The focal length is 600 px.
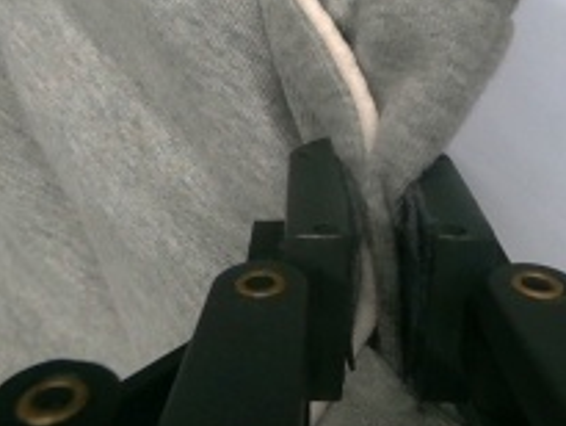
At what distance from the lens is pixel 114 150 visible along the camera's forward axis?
0.424 feet

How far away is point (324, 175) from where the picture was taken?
0.300ft

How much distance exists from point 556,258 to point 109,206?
12.4 centimetres

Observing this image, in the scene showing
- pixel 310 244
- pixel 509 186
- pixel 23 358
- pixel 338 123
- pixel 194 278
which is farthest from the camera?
pixel 509 186

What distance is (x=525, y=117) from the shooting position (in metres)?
0.183

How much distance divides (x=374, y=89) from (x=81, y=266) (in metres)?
0.087

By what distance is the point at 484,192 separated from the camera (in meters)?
0.179

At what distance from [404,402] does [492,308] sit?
0.026 metres

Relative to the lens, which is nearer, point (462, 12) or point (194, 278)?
point (462, 12)

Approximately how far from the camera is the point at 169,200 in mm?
122

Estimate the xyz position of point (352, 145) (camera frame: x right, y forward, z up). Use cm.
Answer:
(1.1, 9.6, 1.1)

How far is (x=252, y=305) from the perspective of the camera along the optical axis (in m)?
0.069

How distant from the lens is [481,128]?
184 mm

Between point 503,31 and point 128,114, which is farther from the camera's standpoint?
point 128,114

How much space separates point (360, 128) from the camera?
96 millimetres

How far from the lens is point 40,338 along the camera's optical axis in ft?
0.488

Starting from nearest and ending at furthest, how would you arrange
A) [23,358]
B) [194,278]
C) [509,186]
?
[194,278], [23,358], [509,186]

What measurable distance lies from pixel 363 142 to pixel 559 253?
0.104 metres

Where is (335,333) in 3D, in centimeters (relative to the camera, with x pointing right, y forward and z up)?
(0.7, 8.0, -1.6)

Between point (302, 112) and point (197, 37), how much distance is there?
28 millimetres

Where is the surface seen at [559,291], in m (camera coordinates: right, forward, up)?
(0.033, 0.070, -0.009)
